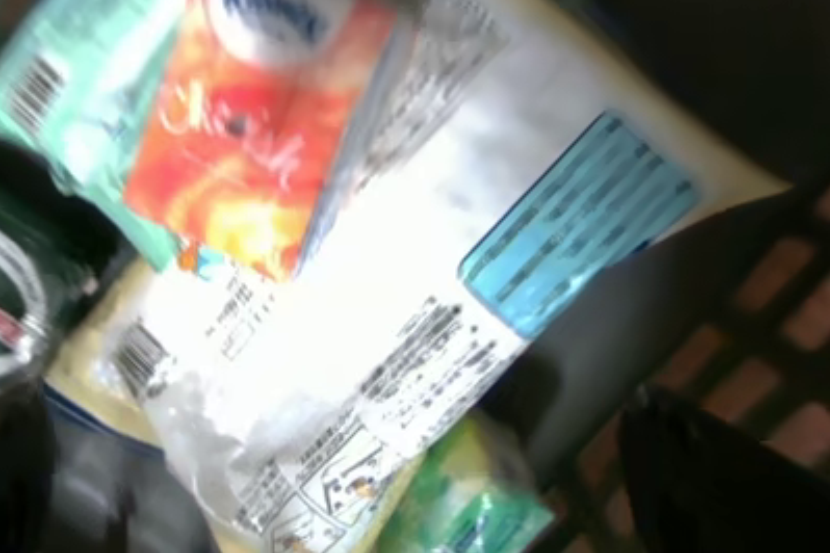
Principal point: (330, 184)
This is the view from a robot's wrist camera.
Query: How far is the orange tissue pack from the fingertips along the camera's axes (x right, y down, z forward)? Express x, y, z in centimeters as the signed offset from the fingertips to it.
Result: (-0.8, -6.5, 5.9)
